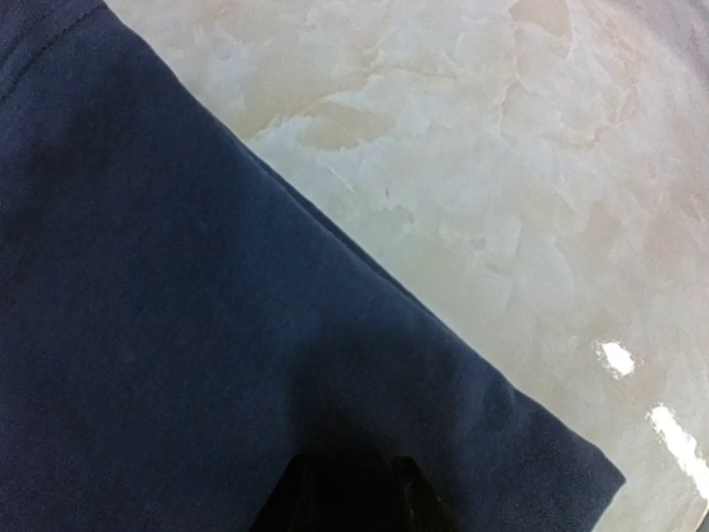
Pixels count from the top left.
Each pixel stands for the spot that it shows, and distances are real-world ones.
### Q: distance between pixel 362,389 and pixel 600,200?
10.1 centimetres

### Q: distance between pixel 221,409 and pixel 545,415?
8.8 centimetres

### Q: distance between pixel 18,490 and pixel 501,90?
19.2 centimetres

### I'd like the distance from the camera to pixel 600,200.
13.3 centimetres

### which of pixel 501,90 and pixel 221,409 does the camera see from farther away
Pixel 501,90

